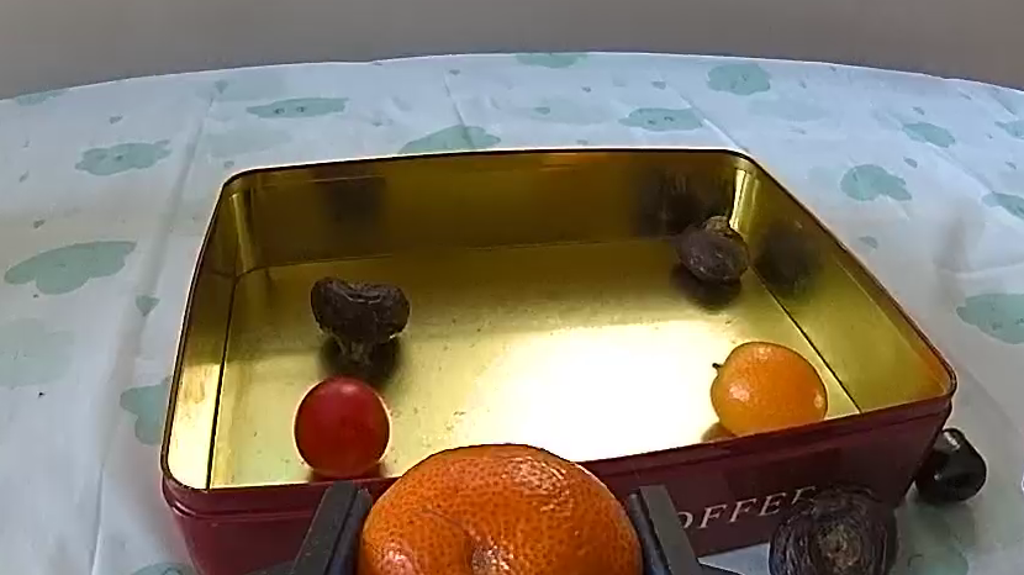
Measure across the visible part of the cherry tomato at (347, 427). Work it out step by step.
Real size ≈ 2.9 cm
Edges: (294, 427), (389, 427)
Size in the image = 389 − 294 = 95 px
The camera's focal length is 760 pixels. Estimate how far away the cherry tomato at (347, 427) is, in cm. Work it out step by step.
Distance from the camera = focal length × real size ÷ size in the image = 760 × 2.9 ÷ 95 = 23.2 cm
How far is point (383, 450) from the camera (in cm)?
23.6
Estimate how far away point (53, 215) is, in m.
0.372
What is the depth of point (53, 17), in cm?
60.0
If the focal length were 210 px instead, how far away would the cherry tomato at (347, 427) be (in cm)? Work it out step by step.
Distance from the camera = focal length × real size ÷ size in the image = 210 × 2.9 ÷ 95 = 6.4 cm
